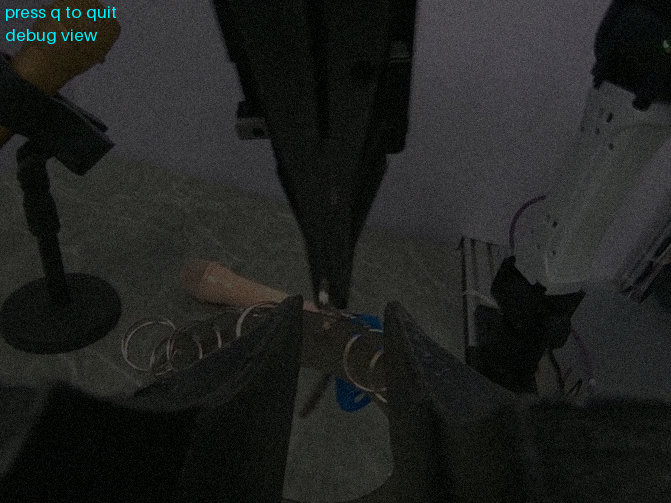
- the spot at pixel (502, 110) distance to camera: 0.660m
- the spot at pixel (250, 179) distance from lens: 0.817m
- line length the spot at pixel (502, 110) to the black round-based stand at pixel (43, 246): 0.604m
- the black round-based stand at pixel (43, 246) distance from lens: 0.438m
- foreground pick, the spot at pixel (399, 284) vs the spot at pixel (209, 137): The spot at pixel (399, 284)
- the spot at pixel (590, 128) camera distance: 0.368m
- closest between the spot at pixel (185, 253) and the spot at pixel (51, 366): The spot at pixel (51, 366)
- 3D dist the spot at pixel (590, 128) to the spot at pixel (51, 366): 0.537m
